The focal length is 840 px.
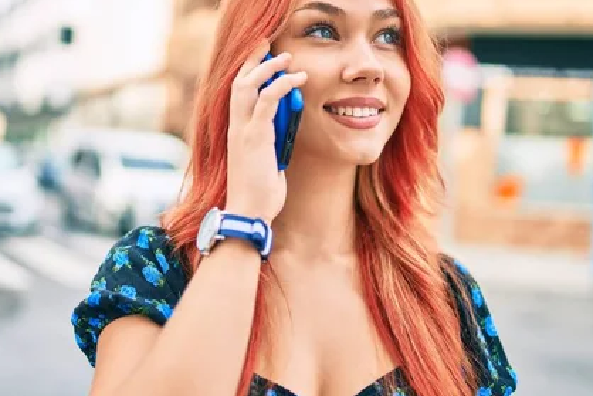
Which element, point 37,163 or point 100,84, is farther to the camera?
point 100,84

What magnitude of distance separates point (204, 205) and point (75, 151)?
15.6 m

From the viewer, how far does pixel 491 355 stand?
1.59 meters

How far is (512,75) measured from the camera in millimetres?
16031

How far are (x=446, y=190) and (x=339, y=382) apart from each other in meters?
0.58

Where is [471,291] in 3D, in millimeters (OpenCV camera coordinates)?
(336, 180, 1648)

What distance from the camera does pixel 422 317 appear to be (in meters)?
1.50

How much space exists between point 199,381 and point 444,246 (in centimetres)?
1374

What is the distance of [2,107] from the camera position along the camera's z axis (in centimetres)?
5935

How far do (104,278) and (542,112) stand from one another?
1561 centimetres

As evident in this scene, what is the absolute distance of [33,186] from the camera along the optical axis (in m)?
14.4

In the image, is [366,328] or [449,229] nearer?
[366,328]

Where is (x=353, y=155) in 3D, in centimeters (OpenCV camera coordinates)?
(9, -7, 139)

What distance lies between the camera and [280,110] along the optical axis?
3.95 feet

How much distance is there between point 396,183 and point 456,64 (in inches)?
496

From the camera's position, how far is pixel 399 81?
1450mm

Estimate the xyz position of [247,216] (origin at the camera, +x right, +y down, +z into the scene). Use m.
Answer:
(-0.07, 0.03, 1.17)

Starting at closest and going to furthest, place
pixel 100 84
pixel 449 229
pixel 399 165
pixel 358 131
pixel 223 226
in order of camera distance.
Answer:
1. pixel 223 226
2. pixel 358 131
3. pixel 399 165
4. pixel 449 229
5. pixel 100 84

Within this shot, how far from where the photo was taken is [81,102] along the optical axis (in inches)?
1666

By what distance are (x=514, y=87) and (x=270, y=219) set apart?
51.1 ft

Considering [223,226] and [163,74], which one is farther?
[163,74]

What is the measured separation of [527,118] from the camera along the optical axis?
52.9ft

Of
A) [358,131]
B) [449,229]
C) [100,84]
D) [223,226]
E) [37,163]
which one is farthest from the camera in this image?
[100,84]
